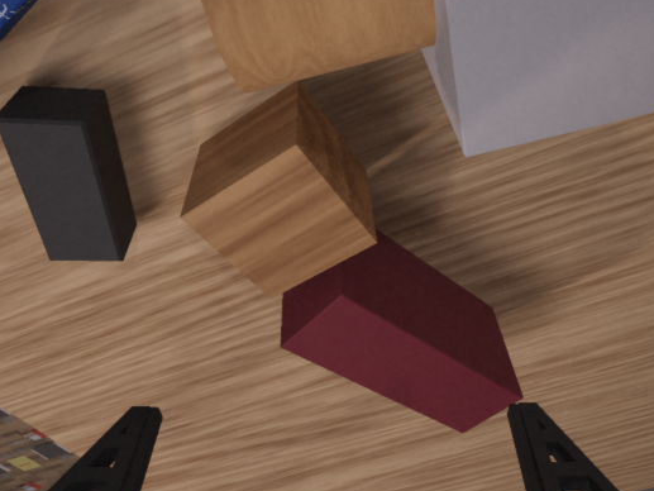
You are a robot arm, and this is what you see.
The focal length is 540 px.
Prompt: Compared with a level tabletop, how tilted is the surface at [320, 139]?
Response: 90°

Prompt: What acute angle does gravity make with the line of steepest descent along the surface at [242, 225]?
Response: 90°

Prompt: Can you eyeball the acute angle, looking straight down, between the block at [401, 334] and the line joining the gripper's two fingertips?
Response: 42°

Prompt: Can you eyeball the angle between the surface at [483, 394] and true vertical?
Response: 90°

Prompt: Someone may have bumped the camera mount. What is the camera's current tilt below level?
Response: 50°

